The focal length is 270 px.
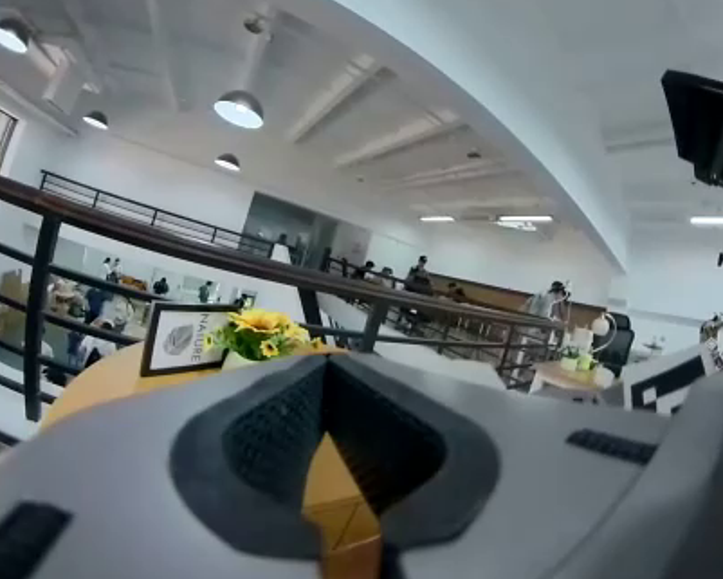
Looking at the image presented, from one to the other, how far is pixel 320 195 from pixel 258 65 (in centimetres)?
289.8

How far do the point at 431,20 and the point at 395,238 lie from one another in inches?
198.46

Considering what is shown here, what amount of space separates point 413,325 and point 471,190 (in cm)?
275.1

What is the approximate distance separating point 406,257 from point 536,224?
9.083ft

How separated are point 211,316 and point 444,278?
602.4 centimetres

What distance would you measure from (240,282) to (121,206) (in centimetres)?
268.8

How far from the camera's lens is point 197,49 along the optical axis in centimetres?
222.2

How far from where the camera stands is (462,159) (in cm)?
395.1

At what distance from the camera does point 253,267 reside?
2.935ft

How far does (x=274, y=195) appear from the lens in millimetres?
4921

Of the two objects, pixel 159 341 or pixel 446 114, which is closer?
pixel 159 341

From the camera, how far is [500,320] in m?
1.77

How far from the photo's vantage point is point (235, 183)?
464.2 centimetres

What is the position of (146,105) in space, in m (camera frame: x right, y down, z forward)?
(-3.804, -3.110, 3.160)

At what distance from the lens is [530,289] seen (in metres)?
5.08

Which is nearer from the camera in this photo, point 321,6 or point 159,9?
point 321,6

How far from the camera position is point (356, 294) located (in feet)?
3.74

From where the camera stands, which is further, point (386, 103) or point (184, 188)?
point (184, 188)

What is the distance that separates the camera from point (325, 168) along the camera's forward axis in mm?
5209

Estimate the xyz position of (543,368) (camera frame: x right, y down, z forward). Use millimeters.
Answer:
(995, 469, 1417)

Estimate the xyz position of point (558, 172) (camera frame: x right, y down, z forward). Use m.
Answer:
(1.530, -0.797, 1.748)

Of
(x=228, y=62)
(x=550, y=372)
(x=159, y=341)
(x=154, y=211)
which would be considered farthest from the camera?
(x=154, y=211)

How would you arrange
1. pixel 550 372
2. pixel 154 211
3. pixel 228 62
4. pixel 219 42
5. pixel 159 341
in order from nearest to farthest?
pixel 159 341 → pixel 550 372 → pixel 219 42 → pixel 228 62 → pixel 154 211
